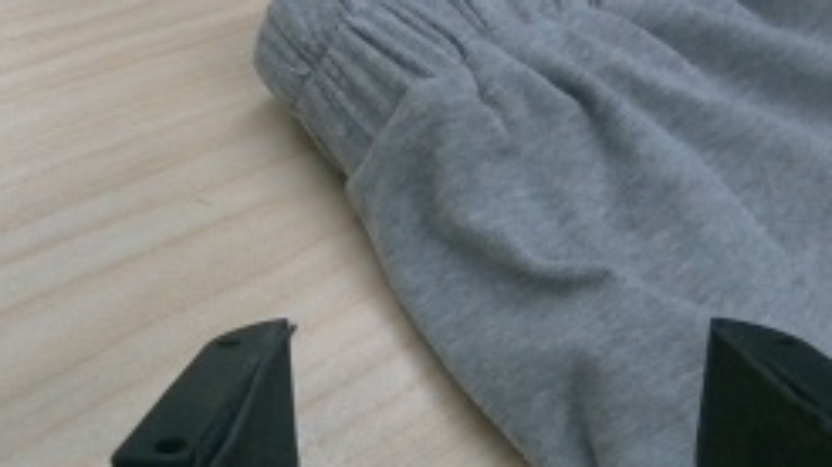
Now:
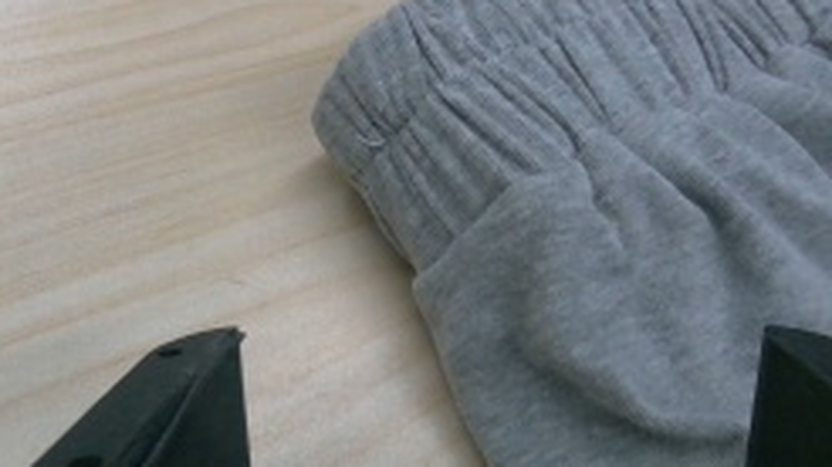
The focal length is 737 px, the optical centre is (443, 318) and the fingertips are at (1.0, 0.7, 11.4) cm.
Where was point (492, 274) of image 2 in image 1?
[403, 165]
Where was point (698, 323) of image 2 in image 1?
[580, 191]
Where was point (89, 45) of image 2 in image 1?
[65, 22]
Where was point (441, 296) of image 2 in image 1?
[367, 191]
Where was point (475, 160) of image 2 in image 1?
[380, 73]
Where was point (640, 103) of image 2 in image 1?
[517, 18]
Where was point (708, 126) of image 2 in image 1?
[577, 33]
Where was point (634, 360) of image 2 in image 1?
[524, 222]
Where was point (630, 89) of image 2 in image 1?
[509, 8]
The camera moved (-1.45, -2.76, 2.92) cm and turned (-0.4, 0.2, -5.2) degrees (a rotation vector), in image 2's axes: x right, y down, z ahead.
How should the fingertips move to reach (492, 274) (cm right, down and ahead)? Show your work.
Match in image 1: (403, 165)
Lens distortion: small
With the camera's turn undone = (403, 165) rotated by (0.4, -0.2, 5.2) degrees = (415, 156)
Shift in y = 156 - 274 = -118 px
Pixels from centre = 156 - 318 = -162 px
Depth = (focal length * move down - pixels from centre * move ahead) / shift = (737 * (-2.76) - (-162) * 2.92) / (-118) = (-2034.12 - (-473.04)) / (-118) = -1561.08 / (-118) = 13.2 cm
Right of the camera = (x - centre x) * depth / focal length = (492 - 443) * 13.2 / 737 = 0.9 cm
Down from the camera = (y - centre y) * depth / focal length = (274 - 318) * 13.2 / 737 = -0.8 cm
Offset = (right, down, depth) - fingertips = (0.9, -0.8, 13.2) - (1.0, 0.7, 11.4) = (-0.1, -1.5, 1.8) cm
Would closing now pinch that exact spot? no
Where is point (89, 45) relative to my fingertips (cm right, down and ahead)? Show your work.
Match in image 1: (65, 22)
Lens distortion: small
With the camera's turn undone = (65, 22) rotated by (0.4, -0.2, 5.2) degrees = (89, -18)
Shift in y = -18 - 45 = -63 px
Pixels from centre = -18 - 318 = -336 px
Depth = (focal length * move down - pixels from centre * move ahead) / shift = (737 * (-2.76) - (-336) * 2.92) / (-63) = (-2034.12 - (-981.12)) / (-63) = -1053 / (-63) = 16.7 cm
Right of the camera = (x - centre x) * depth / focal length = (89 - 443) * 16.7 / 737 = -8.0 cm
Down from the camera = (y - centre y) * depth / focal length = (45 - 318) * 16.7 / 737 = -6.2 cm
Offset = (right, down, depth) - fingertips = (-8.0, -6.2, 16.7) - (1.0, 0.7, 11.4) = (-9.0, -6.9, 5.3) cm
Would closing now pinch that exact spot? no
